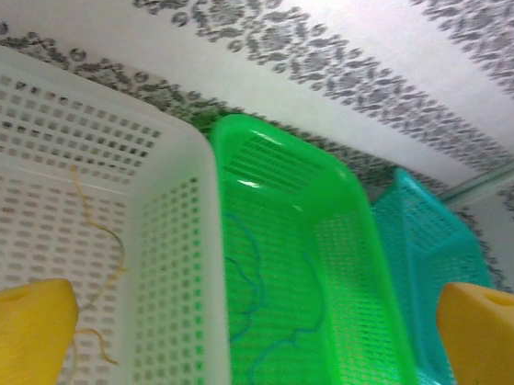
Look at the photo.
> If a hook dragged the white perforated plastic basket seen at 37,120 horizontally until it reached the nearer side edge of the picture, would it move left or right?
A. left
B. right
A
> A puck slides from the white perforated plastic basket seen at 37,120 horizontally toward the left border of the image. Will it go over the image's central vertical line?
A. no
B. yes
A
